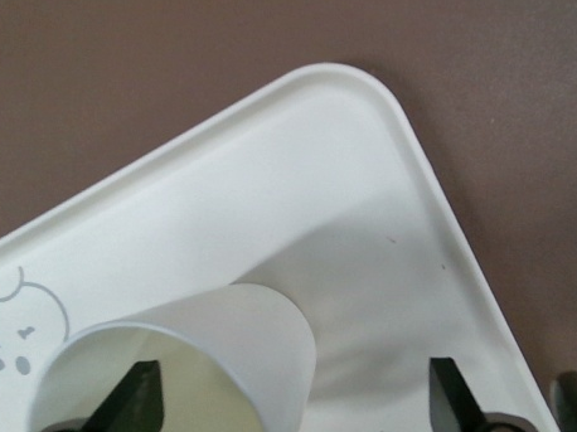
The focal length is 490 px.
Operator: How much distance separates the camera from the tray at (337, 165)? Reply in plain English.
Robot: It's 19.7 centimeters away.
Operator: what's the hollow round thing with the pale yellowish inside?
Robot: It looks like a white cup lying on its side.
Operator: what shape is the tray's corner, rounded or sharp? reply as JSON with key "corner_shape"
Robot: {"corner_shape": "rounded"}
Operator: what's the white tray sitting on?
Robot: a plain brown surface
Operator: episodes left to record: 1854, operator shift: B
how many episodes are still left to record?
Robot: There are 1854 episodes left to record.
